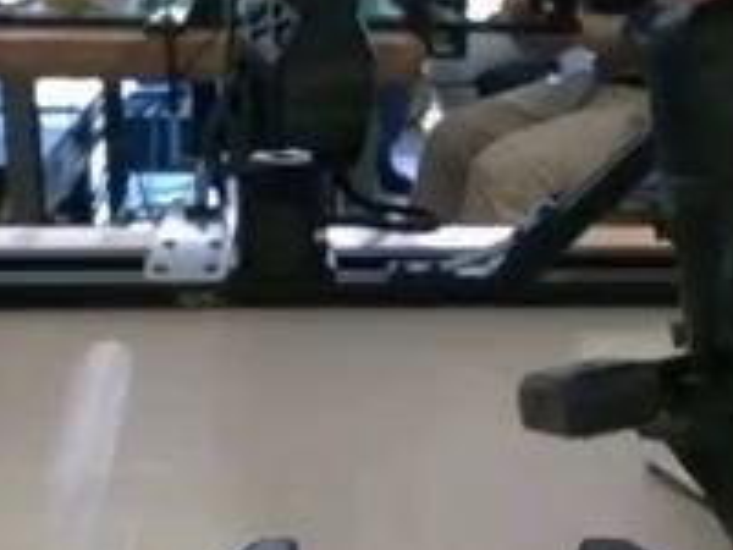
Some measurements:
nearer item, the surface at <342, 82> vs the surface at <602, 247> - The surface at <342, 82>.
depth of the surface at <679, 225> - 43.2 centimetres.
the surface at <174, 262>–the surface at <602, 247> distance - 28.5 centimetres.
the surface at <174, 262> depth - 76.1 centimetres.
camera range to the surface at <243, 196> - 72.5 centimetres.
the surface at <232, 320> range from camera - 71.2 centimetres.
